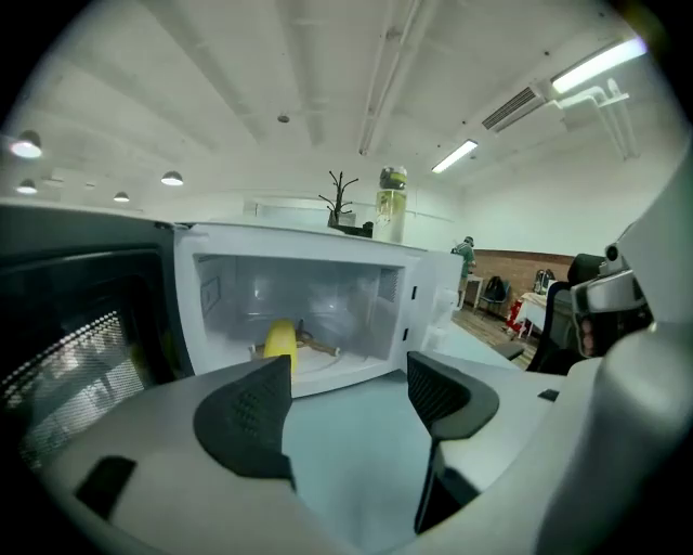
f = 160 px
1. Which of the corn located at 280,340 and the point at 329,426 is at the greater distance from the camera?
Between the corn located at 280,340 and the point at 329,426, the greater distance from the camera belongs to the corn located at 280,340.
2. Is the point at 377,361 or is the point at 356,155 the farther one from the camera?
Of the pair the point at 377,361 and the point at 356,155, the one farther out is the point at 356,155.
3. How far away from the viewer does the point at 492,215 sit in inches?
From where the picture was taken, the point at 492,215 is about 111.2 inches away.
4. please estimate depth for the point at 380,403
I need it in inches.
The photo places the point at 380,403 at a depth of 9.0 inches.
